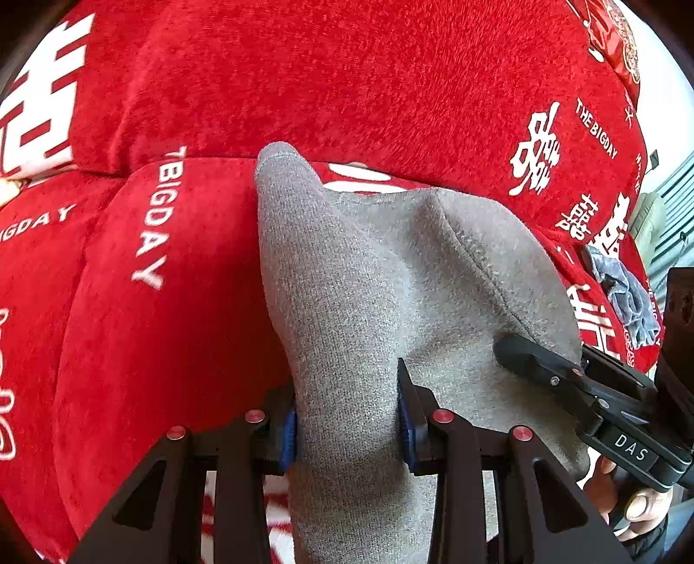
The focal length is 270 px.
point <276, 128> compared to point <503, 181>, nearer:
point <276, 128>
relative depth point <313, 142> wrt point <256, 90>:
7.7 centimeters
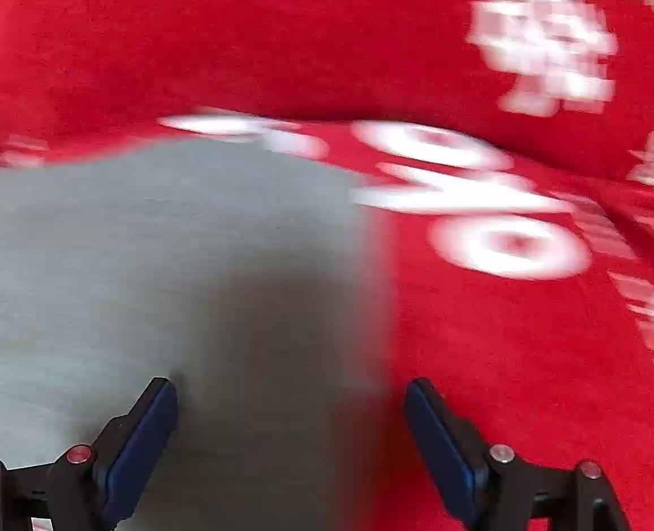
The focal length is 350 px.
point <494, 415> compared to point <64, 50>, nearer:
point <494, 415>
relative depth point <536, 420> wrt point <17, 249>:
-3.6 centimeters
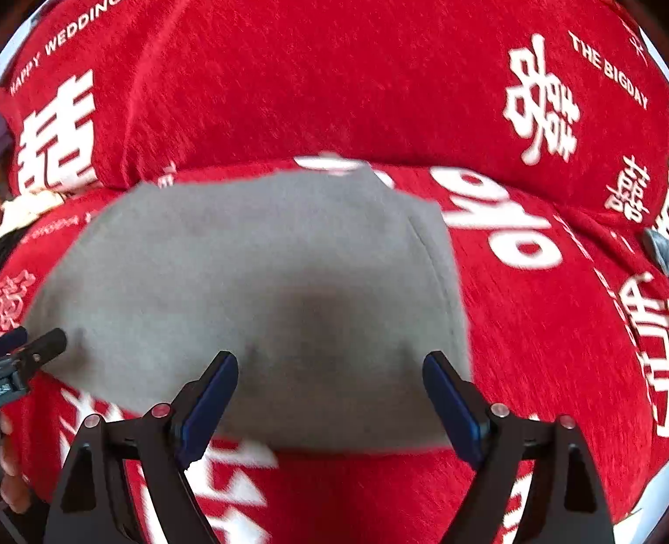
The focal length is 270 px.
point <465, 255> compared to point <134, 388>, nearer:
point <134, 388>
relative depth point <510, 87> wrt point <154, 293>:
5.8 centimeters
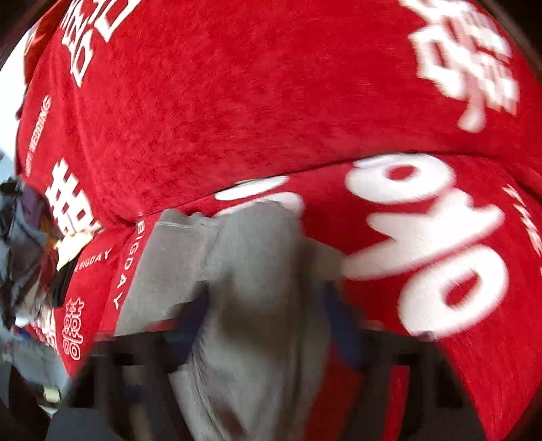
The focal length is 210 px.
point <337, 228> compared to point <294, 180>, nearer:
point <337, 228>
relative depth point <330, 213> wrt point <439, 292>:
8.8 centimeters
